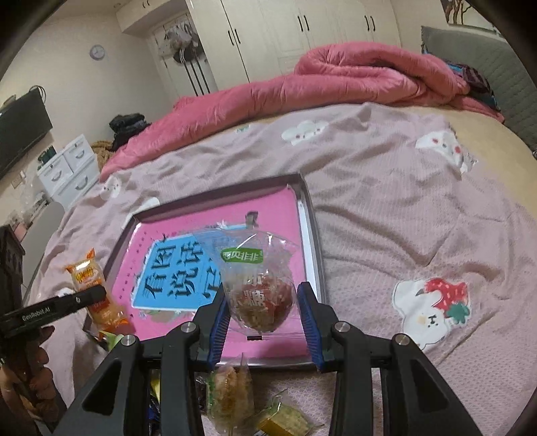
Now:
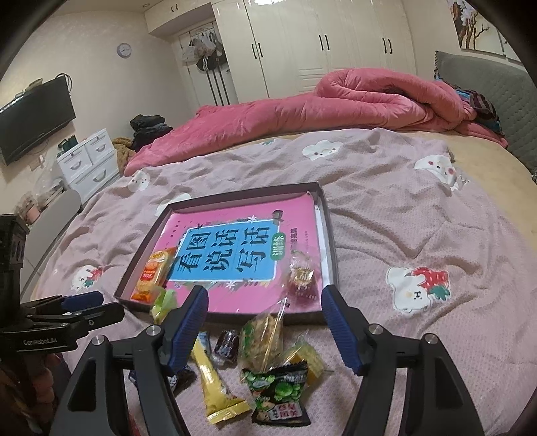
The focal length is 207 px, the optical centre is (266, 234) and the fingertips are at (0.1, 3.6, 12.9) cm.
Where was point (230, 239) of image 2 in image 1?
[196, 255]
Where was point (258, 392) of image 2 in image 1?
out of view
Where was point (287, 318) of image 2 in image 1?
[261, 368]
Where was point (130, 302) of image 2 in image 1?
[98, 336]
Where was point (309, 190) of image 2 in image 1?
[290, 183]
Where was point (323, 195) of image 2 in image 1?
[306, 188]
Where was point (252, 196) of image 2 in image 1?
[223, 195]
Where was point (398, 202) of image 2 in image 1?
[403, 191]
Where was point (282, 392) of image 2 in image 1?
out of view
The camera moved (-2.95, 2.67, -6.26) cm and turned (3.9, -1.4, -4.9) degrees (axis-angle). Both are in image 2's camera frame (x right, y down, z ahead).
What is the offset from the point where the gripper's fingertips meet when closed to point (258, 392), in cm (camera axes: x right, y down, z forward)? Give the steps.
Same point in image 1: out of view, so can't triangulate
Depth ≈ 12.2 cm
Right of the camera ≈ -0.6 cm
Down from the camera ≈ 11.9 cm
From the fingertips = (right, down, depth) − fingertips = (-0.6, 11.9, 12.2) − (0.1, 3.6, 12.9) = (-0.7, 8.3, -0.7) cm
If I closed now, would that point be between the fingertips? no
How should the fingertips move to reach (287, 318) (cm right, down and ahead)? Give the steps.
Same point in image 1: (261, 368)
Lens distortion: too large to triangulate
Depth ≈ 18.4 cm
Right of the camera ≈ 2.1 cm
Down from the camera ≈ 8.0 cm
From the fingertips = (right, down, depth) − fingertips = (2.1, 8.0, 18.4) − (0.1, 3.6, 12.9) = (2.0, 4.4, 5.5) cm
If I closed now, would that point be between the fingertips? no
